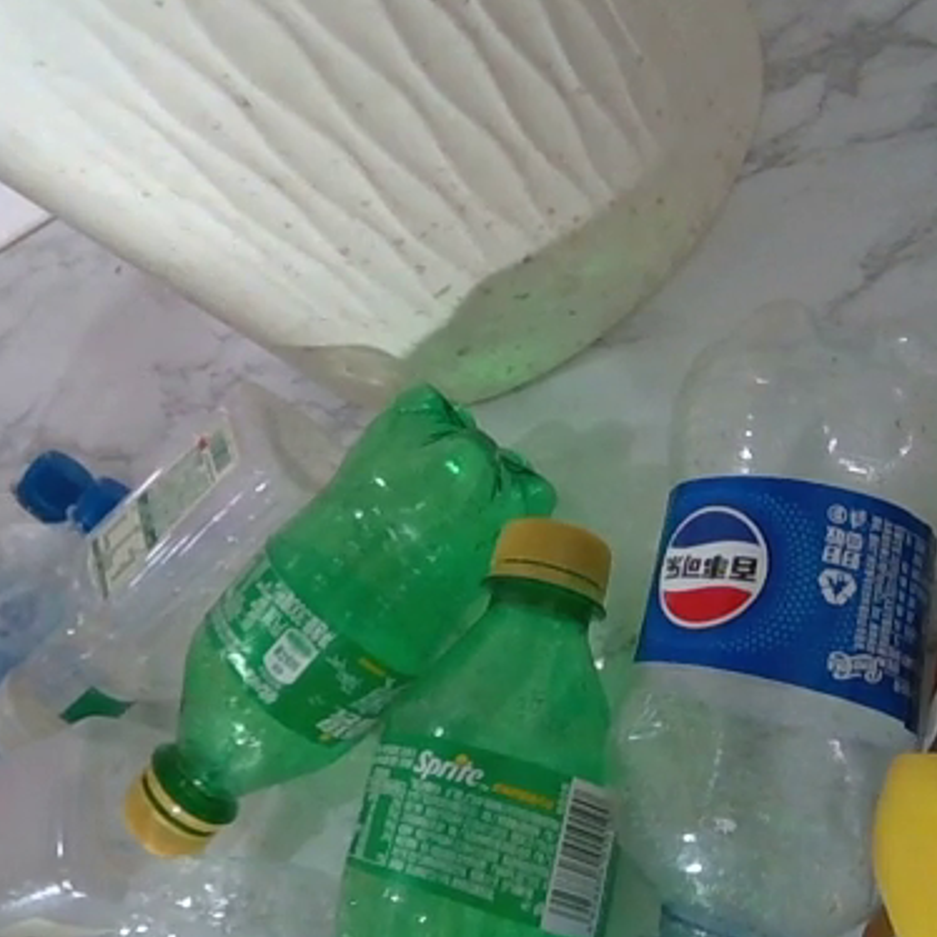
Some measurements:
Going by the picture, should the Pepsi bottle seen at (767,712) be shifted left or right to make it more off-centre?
right
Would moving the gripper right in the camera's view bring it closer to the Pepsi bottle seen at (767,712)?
yes
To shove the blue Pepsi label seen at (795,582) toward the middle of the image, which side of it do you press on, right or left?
right
